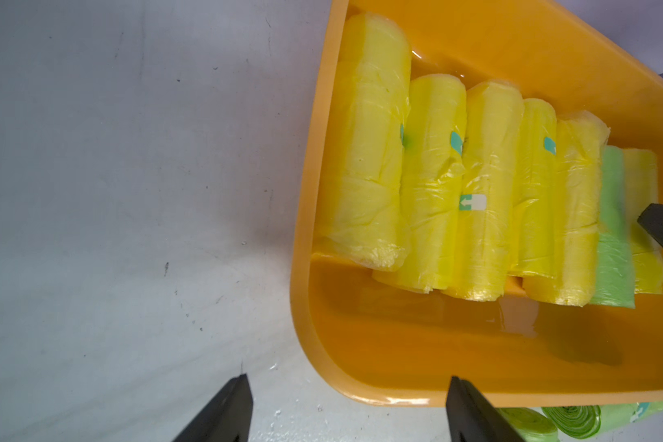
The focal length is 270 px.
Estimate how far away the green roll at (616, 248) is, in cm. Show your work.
Actual size ~ 12.8 cm
Opposite edges: (612, 305), (623, 159)
Size in pixels = sqrt((623 - 612)**2 + (305 - 159)**2) = 146 px
Distance from the camera = focal length * actual size / size in pixels = 270 * 12.8 / 146 = 23.7 cm
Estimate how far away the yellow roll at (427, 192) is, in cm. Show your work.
Actual size ~ 13.0 cm
Opposite edges: (409, 288), (451, 75)
Size in pixels = sqrt((451 - 409)**2 + (288 - 75)**2) = 217 px
Distance from the camera = focal length * actual size / size in pixels = 270 * 13.0 / 217 = 16.2 cm
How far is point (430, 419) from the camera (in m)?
0.21
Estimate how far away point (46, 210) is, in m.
0.14
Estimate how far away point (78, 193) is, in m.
0.15
